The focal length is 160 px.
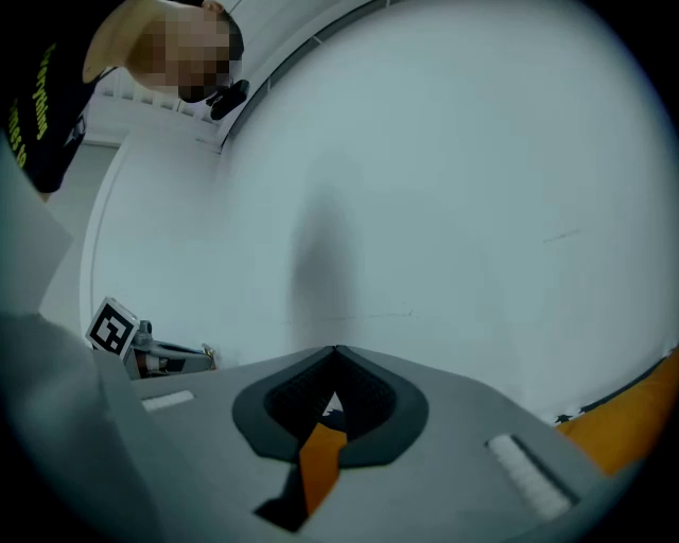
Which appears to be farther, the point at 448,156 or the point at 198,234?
the point at 198,234

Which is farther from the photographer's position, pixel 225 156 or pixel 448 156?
pixel 225 156

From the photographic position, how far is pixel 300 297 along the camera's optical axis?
1.738 feet

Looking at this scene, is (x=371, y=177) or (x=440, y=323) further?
(x=371, y=177)

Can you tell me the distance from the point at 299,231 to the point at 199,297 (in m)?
1.08

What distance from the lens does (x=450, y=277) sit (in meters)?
0.28

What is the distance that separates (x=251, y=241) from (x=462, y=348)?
89.4cm

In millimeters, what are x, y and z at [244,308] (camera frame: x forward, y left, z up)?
(785, 518, -212)

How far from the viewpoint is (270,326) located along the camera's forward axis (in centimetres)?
64.1

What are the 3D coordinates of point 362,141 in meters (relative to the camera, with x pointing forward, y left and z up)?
(0.402, -0.067, 0.381)

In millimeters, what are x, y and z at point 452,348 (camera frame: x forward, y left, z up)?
(271, -232, -164)

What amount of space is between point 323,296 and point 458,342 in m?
0.36

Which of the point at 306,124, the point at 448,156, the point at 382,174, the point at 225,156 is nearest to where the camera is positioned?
the point at 448,156

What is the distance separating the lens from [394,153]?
0.35m

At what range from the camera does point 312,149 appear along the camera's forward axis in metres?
0.52

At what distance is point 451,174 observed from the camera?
275 mm

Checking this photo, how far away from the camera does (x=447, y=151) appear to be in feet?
0.90

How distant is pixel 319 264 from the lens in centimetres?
48.1

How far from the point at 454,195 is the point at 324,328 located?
1.579 ft

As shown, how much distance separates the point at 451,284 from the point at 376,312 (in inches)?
7.07

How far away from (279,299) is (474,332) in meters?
0.61

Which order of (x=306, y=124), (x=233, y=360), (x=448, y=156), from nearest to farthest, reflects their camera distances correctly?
(x=448, y=156), (x=306, y=124), (x=233, y=360)

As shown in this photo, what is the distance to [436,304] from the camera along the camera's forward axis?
296 millimetres
